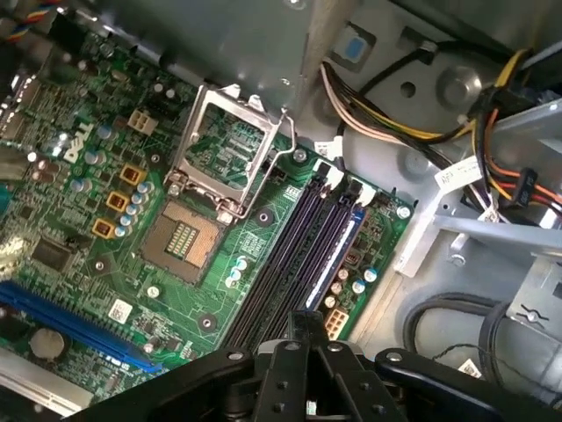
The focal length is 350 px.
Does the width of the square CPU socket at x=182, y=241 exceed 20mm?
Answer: yes
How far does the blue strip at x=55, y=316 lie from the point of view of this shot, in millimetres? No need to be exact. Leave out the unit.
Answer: 206
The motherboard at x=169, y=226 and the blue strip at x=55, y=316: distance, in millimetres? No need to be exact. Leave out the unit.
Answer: 86
